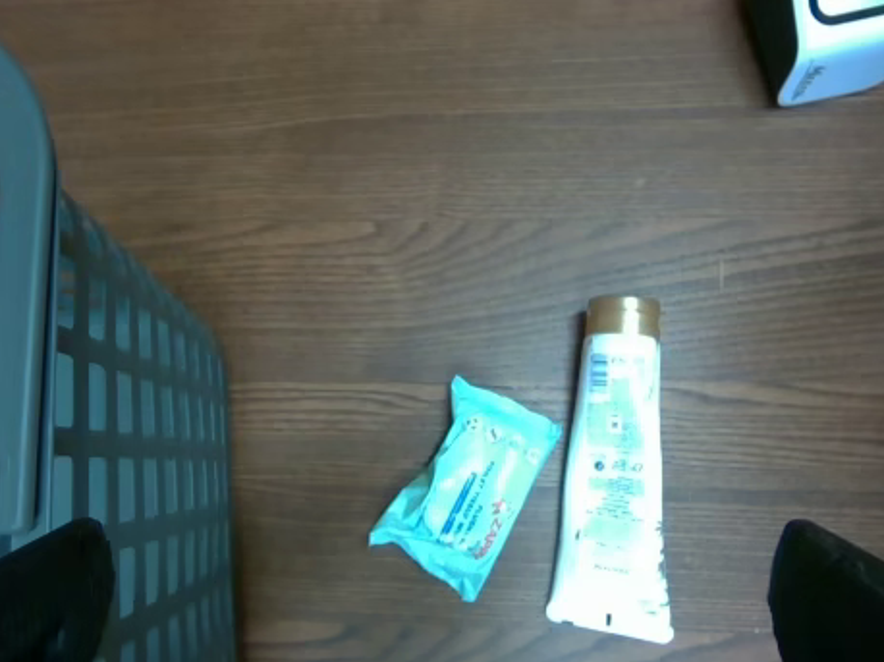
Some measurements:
### Is the grey basket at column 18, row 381 on the left or right of the gripper as seen in the photo?
1. left
2. right
1

### teleop check: sideways distance from claw to the teal packet?
right by 1.1 cm

### What left-right and up-down translation of the end effector aligns it with the tube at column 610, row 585, leaving depth alone?
1. right by 11.1 cm and up by 23.6 cm
2. left by 11.1 cm and up by 23.6 cm
3. left by 11.1 cm and down by 23.6 cm
4. right by 11.1 cm and down by 23.6 cm
4

### Along the approach direction, how far is the grey basket past the fingertips?
1. 7.7 cm
2. 3.6 cm
3. 16.6 cm
1

